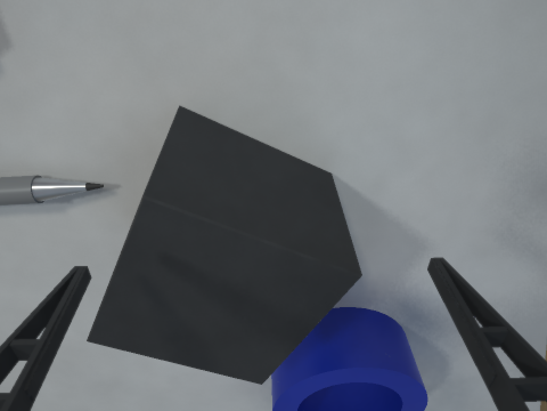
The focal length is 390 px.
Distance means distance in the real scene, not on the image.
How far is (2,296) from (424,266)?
292 mm

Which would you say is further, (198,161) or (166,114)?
(166,114)

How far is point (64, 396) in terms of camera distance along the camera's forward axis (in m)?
0.35

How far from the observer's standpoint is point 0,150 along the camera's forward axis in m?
0.20

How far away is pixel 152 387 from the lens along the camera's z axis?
0.34 meters

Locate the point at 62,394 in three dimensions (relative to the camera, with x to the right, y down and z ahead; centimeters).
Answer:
(-19.0, 16.9, 34.5)

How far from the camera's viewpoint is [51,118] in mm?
192

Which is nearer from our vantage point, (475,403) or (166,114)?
(166,114)

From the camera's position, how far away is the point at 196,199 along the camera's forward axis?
0.461ft

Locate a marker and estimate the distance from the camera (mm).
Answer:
(25, 190), 200 mm

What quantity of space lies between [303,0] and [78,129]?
0.13 metres

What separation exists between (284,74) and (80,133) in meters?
0.11

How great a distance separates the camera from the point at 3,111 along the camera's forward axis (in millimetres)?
189

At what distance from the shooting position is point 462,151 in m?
0.21

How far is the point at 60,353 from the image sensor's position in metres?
0.31

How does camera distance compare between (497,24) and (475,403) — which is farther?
(475,403)

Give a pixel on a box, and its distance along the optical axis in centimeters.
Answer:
(227, 255), 14.5 centimeters

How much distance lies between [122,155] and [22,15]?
0.07 m

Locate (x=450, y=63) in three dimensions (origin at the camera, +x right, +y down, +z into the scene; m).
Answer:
(0.083, -0.067, 0.185)
